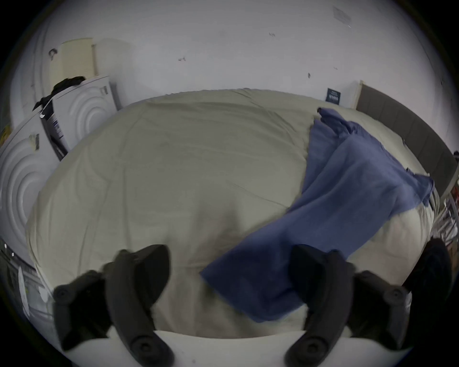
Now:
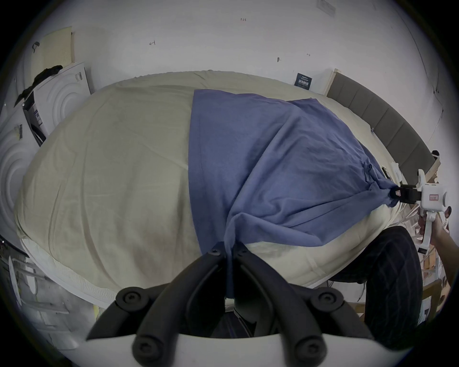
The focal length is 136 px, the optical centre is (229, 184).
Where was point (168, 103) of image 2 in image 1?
[231, 124]
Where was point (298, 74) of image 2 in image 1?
[328, 90]
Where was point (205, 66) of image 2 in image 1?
[239, 84]
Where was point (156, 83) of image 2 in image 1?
[197, 100]
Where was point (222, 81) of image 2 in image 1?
[269, 100]
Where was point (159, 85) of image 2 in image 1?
[203, 102]
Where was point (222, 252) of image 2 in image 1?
on the gripper
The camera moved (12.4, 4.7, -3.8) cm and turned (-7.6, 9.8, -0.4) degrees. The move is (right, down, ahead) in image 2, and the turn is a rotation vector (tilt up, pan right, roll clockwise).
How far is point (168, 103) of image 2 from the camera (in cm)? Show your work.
Match in image 1: (231, 124)
Lens distortion: too large to triangulate
Depth ≈ 31.0 cm
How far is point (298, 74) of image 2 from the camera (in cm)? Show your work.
Match in image 1: (328, 90)
Lens distortion: too large to triangulate
Depth ≈ 86.6 cm
